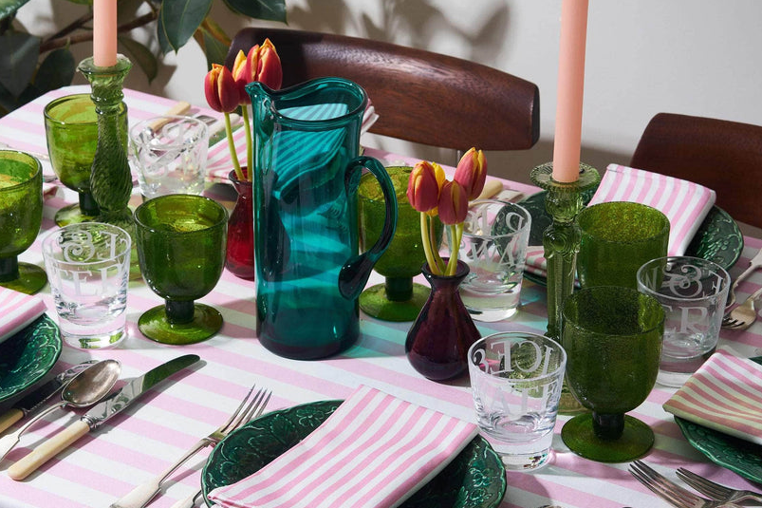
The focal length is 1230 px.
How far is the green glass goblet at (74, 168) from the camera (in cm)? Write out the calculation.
Endpoints: (68, 95), (82, 220)
Physical size ~ 14.2 cm
Apparent size = sqrt((82 - 68)**2 + (220 - 95)**2) = 126 px
Distance from the camera = focal length * physical size / apparent size = 1230 * 14.2 / 126 = 138.6 cm
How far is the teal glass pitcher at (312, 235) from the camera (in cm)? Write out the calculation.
Endpoints: (321, 77), (332, 356)
Physical size ~ 25.2 cm
Apparent size = sqrt((332 - 321)**2 + (356 - 77)**2) = 279 px
Distance from the camera = focal length * physical size / apparent size = 1230 * 25.2 / 279 = 111.1 cm
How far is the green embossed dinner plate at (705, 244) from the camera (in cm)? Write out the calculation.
Endpoints: (530, 240), (739, 227)
Physical size ~ 23.4 cm
Apparent size = sqrt((739 - 530)**2 + (240 - 227)**2) = 209 px
Distance from the camera = focal length * physical size / apparent size = 1230 * 23.4 / 209 = 137.7 cm
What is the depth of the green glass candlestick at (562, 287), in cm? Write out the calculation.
Endpoints: (579, 165), (579, 412)
Physical size ~ 22.0 cm
Apparent size = 412 - 165 = 247 px
Distance from the camera = focal length * physical size / apparent size = 1230 * 22.0 / 247 = 109.6 cm
